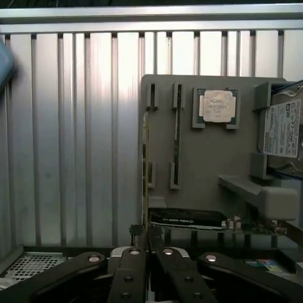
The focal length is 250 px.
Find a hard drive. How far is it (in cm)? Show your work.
Pixel: (298, 126)
Opposite edges: (297, 83), (297, 178)
Apparent span = 178 - 83 = 95 px
Physical span ~ 10.4 cm
Distance = focal length * physical span / apparent span = 250 * 10.4 / 95 = 27.4 cm
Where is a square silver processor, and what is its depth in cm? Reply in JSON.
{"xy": [217, 105], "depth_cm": 33.8}
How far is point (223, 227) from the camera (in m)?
0.289
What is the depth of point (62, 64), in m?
0.368
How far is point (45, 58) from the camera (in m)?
0.366
